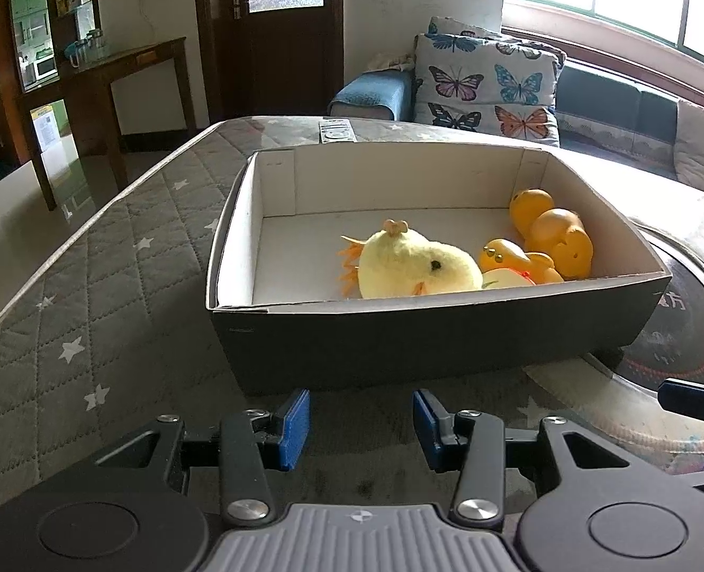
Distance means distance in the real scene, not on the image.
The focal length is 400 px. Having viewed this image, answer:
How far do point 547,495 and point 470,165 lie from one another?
324 millimetres

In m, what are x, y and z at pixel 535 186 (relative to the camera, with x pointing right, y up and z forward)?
(0.180, 0.100, 0.352)

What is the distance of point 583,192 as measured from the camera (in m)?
0.29

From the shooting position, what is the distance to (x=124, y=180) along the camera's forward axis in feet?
5.73

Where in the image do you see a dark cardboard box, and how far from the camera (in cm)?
(414, 336), 19.0 cm

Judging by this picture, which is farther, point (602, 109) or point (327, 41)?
point (327, 41)

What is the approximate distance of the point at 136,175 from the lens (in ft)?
6.86

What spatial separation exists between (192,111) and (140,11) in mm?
807

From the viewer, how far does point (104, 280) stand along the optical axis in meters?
0.31

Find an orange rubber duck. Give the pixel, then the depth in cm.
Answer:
(516,261), 24.8 cm

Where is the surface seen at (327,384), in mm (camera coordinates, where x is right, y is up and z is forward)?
(-14, -55, 216)

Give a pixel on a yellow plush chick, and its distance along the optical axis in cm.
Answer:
(414,265), 21.9 cm

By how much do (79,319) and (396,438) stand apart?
0.27 metres

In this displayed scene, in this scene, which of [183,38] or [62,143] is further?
[62,143]

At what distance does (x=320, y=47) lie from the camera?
193.0 centimetres

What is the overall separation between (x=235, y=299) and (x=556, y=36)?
8.399 ft

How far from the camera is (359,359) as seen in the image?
7.87 inches

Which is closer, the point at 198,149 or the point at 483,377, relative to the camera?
the point at 483,377

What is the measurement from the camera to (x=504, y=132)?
1.39 meters

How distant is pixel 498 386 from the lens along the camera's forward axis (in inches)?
8.80
